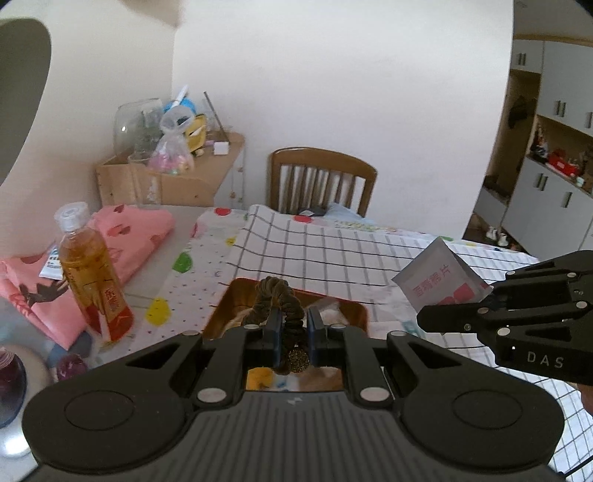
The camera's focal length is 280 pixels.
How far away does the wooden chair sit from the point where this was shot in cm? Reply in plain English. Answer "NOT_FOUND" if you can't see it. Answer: Roughly 119.6 centimetres from the viewpoint.
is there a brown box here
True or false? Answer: True.
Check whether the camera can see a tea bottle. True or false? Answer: True.
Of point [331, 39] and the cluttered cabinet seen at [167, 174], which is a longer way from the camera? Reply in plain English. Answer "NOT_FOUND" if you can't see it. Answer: Probably point [331, 39].
